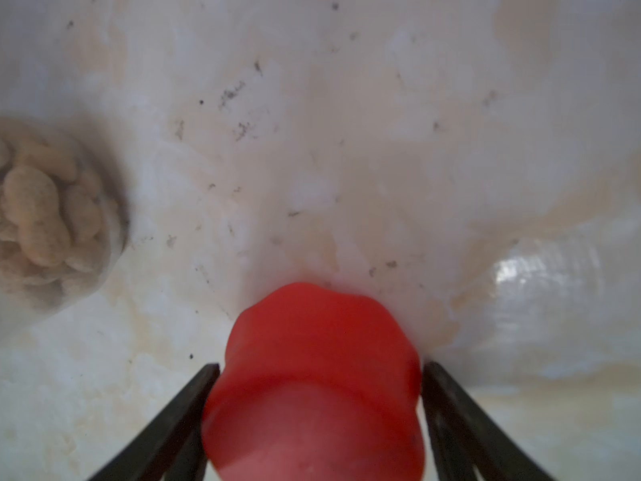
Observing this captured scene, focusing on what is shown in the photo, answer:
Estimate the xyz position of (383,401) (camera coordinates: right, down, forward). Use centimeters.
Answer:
(1.6, 3.8, 6.9)

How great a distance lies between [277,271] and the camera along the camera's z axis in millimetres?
102

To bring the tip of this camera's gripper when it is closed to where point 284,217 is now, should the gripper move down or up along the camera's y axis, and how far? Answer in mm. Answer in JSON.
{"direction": "up", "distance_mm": 55}

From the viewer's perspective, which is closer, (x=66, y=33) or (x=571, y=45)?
(x=571, y=45)

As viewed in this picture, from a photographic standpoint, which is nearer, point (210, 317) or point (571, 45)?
point (571, 45)

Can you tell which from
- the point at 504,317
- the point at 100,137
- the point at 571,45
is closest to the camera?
the point at 571,45

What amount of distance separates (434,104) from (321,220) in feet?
0.150

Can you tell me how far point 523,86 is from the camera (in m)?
0.065

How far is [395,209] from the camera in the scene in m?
0.083

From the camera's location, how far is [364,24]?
70 millimetres

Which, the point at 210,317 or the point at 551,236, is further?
the point at 210,317

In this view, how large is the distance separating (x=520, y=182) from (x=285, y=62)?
0.240ft

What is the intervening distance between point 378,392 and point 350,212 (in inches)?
1.89

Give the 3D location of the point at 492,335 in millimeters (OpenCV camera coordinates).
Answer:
(55, 28, 87)

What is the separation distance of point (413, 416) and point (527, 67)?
0.087m

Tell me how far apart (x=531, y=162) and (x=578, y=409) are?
76mm

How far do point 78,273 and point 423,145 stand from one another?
0.131 metres

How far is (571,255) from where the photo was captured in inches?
2.91

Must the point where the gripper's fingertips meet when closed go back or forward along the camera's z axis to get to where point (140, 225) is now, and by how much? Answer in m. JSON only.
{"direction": "forward", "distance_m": 0.018}

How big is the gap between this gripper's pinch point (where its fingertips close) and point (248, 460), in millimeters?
32

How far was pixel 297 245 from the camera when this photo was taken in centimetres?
9.6

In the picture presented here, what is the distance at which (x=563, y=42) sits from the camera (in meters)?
0.060

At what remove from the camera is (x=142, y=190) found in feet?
0.357

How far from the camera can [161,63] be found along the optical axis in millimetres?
89

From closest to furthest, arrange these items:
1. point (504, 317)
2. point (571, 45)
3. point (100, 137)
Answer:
point (571, 45) → point (504, 317) → point (100, 137)

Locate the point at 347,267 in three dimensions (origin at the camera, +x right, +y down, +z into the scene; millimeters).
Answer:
(9, 8, 93)

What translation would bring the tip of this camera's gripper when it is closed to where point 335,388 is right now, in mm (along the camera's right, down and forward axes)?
(3, -13, -30)
